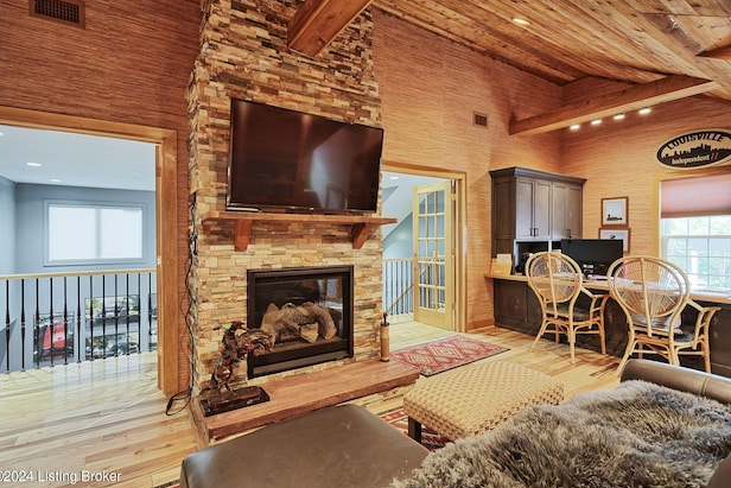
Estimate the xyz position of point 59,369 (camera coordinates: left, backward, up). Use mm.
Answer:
(2864, -3526, -1179)

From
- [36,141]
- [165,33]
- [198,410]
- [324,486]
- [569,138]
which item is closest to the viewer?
[324,486]

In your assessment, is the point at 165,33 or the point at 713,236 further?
the point at 713,236

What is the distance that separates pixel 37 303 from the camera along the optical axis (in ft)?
12.9

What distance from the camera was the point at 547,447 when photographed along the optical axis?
104cm

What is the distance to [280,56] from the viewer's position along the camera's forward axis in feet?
9.49

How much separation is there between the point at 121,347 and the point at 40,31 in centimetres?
681

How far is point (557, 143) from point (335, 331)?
4.88 meters

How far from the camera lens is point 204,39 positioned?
8.78ft

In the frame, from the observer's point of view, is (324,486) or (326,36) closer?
(324,486)

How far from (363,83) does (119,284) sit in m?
7.59

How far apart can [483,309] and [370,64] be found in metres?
3.34

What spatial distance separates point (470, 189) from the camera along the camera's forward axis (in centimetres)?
484

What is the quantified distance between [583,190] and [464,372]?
15.4ft

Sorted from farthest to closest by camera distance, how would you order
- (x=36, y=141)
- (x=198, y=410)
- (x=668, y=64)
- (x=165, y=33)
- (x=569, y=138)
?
1. (x=569, y=138)
2. (x=36, y=141)
3. (x=668, y=64)
4. (x=165, y=33)
5. (x=198, y=410)

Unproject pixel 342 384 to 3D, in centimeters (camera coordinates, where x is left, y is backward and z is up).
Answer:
(17, -271, -102)

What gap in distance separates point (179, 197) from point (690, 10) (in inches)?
145

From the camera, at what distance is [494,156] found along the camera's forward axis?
200 inches

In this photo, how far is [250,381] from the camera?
8.96 ft

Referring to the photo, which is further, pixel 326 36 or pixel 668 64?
pixel 668 64

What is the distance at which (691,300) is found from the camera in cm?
308

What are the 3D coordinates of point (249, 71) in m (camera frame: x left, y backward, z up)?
(0.85, -2.75, 1.27)

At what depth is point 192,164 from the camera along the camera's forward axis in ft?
9.06
